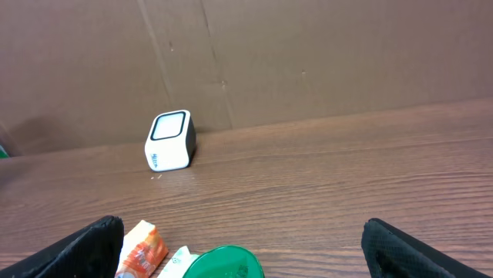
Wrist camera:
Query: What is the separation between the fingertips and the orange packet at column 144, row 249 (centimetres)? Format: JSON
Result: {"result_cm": 24.6}
